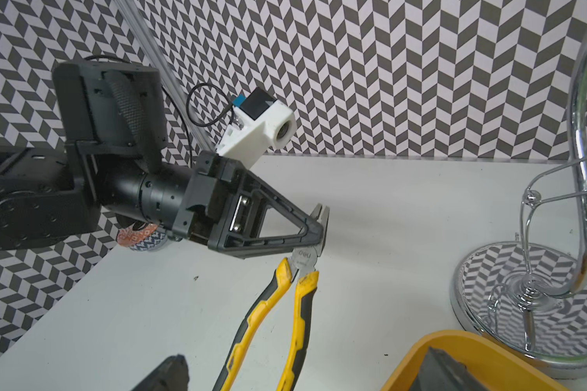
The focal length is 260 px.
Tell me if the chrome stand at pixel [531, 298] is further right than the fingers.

yes

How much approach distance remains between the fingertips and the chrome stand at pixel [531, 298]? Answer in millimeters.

149 mm

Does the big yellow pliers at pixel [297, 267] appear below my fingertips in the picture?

no

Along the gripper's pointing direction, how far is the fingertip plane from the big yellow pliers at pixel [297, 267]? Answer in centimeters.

10.4 cm

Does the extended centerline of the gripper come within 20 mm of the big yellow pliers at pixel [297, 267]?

no

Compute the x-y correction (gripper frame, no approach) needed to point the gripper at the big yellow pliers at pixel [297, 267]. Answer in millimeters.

right 7 mm, then down 41 mm

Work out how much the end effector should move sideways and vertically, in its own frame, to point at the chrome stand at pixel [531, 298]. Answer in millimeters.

right 257 mm, then down 111 mm

